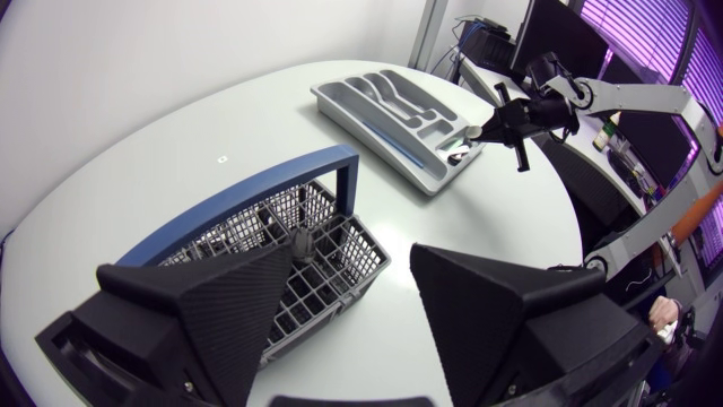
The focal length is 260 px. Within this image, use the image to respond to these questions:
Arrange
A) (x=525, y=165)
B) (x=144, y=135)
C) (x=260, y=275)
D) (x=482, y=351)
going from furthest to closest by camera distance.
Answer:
(x=144, y=135)
(x=525, y=165)
(x=260, y=275)
(x=482, y=351)

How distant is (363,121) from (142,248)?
0.528m

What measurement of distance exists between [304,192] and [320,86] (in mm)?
363

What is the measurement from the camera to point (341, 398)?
228mm

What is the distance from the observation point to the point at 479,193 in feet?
1.595

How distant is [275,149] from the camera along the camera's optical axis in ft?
1.586

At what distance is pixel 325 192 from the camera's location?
279mm

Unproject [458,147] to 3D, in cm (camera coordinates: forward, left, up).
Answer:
(56.4, -25.3, 8.7)

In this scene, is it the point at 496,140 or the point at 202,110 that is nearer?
the point at 496,140

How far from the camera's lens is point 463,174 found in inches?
20.35

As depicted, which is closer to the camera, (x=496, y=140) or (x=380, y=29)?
(x=496, y=140)

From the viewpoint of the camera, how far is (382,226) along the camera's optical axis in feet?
1.321

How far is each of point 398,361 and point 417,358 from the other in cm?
2.7

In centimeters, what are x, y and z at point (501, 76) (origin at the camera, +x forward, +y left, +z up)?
(110.0, -79.4, 57.2)

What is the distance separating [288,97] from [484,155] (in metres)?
0.515

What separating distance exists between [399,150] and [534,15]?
95.6 centimetres

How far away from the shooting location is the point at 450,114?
2.006ft

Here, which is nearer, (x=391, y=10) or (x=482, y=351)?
(x=482, y=351)

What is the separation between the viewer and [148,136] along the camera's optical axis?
0.459 m

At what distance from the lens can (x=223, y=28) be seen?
19.79 inches

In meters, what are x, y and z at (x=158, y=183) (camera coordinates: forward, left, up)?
(0.385, 0.363, 0.002)

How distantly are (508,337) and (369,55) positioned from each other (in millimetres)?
1126

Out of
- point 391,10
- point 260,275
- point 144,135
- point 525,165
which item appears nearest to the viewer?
point 260,275
